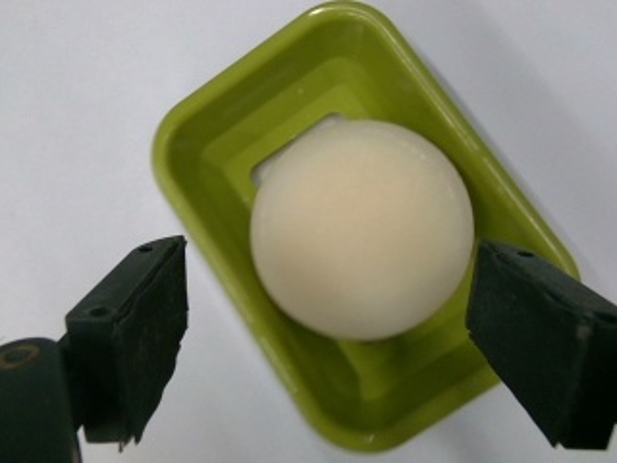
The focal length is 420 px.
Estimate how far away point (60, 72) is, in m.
0.186
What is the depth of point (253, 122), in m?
0.155
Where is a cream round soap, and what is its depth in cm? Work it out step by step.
Location: (363, 230)
Edge pixels: (251, 230), (473, 230)
Size in the image = 473 − 251 = 222 px
Actual size ≈ 6.5 cm
Depth = focal length × actual size ÷ size in the image = 420 × 6.5 ÷ 222 = 12.3 cm
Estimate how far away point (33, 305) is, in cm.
18.1
